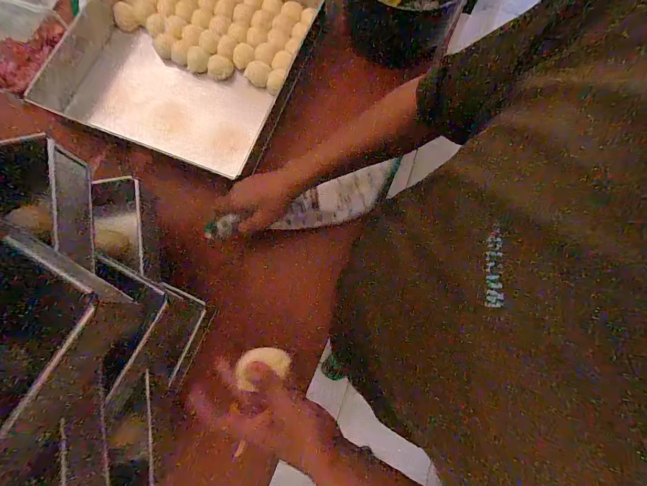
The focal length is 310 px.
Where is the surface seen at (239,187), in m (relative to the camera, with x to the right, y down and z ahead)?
(-0.133, -0.088, 0.497)

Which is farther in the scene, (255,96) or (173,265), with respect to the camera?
(255,96)

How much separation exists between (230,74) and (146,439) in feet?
2.045

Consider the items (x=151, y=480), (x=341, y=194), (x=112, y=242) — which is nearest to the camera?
(x=151, y=480)

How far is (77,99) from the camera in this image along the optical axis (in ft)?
1.989

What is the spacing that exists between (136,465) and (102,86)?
0.668 metres

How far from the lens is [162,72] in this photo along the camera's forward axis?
0.623 meters

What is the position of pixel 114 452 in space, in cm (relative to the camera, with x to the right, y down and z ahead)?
(-21.9, 21.9, 32.6)

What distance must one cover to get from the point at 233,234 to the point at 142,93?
1.200 ft

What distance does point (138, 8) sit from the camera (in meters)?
0.620

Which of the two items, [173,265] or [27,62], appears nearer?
[173,265]

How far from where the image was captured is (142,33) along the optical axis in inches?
24.63

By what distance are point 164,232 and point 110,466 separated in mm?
288

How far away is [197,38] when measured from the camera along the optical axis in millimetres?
621

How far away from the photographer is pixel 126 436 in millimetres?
342

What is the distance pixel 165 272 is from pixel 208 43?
1.533 ft

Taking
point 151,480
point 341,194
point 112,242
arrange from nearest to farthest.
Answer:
1. point 151,480
2. point 112,242
3. point 341,194

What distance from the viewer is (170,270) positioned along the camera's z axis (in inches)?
18.35

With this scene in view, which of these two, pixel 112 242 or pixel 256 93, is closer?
pixel 112 242

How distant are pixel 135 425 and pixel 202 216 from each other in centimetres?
28.4

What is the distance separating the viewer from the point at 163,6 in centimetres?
61.7

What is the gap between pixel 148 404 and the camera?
0.375m

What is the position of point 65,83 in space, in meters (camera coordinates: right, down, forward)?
(-0.488, -0.302, 0.590)
